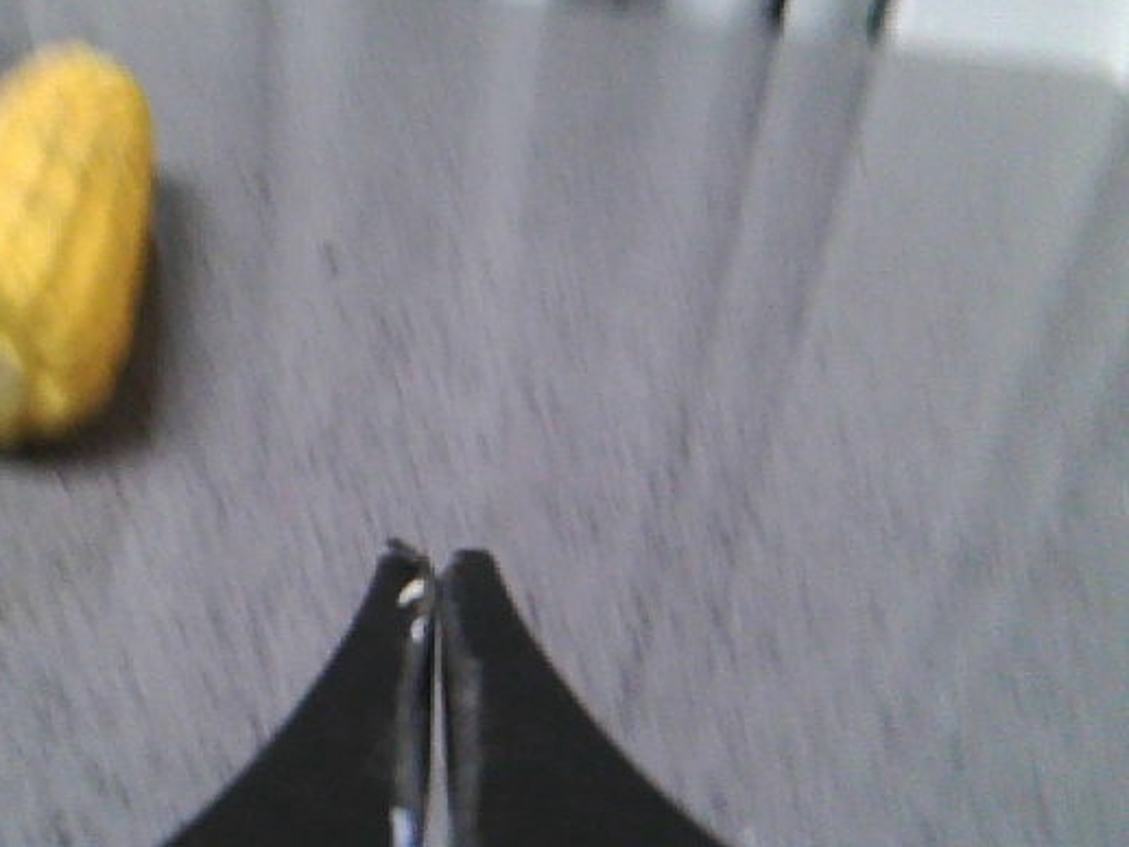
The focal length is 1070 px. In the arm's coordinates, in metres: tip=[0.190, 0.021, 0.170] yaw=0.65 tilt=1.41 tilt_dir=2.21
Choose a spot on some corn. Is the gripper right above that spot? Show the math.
Corn: at (5, 280)
Where the gripper would land: below the picture
Error right in the picture: about -0.085 m
Error up in the picture: about 0.108 m
Picture right, in the arm's axes = (cos(yaw), sin(yaw)) = (cos(0.65), sin(0.65)) = (0.796, 0.605)
Picture up, in the arm's axes = (-sin(yaw), cos(yaw)) = (-0.605, 0.796)
Move = error right * picture right + error up * picture up = -0.085 * (0.796, 0.605) + 0.108 * (-0.605, 0.796) = (-0.133, 0.035) m
New position = tip + move = (0.190, 0.021) + (-0.133, 0.035) = (0.057, 0.056) m
Length of the move = sqrt((-0.133)^2 + 0.035^2) = 0.138 m
Lined up (within 0.02 m)? 0.138 >= 0.02, so no
